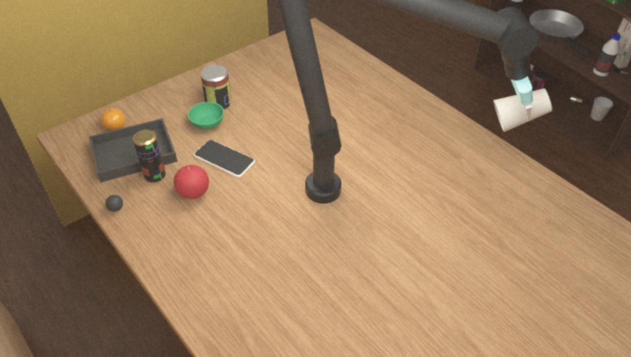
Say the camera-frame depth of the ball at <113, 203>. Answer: 4.3 feet
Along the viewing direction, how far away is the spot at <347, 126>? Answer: 5.1 feet
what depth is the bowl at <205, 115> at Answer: 5.1 feet
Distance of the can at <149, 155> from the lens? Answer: 4.4 feet
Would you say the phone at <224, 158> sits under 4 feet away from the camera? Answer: no
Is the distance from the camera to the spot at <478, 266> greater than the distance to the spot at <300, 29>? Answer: yes
